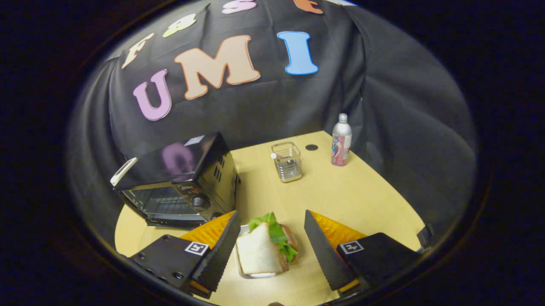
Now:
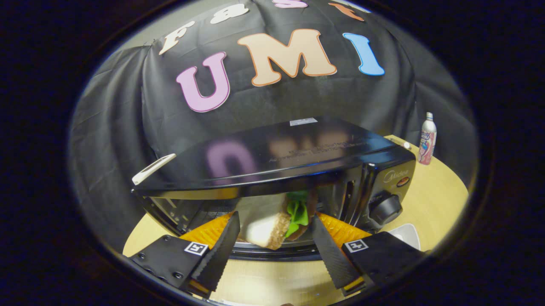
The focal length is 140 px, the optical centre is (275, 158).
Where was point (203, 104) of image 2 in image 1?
[154, 114]
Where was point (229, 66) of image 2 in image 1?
[170, 81]
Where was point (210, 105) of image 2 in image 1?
[159, 115]
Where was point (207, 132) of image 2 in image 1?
[159, 137]
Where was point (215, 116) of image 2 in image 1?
[164, 123]
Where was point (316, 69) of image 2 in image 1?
[239, 78]
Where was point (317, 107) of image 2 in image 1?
[241, 111]
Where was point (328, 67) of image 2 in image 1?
[251, 74]
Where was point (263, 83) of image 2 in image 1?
[193, 96]
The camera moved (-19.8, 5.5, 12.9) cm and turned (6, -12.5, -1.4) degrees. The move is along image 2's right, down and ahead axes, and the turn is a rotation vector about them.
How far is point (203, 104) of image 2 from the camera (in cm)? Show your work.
Same point in image 1: (154, 114)
Lens distortion: too large to triangulate
Estimated depth ≈ 53.6 cm
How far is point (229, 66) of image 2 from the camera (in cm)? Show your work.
Same point in image 1: (170, 81)
Lens distortion: too large to triangulate
Estimated depth ≈ 43.6 cm
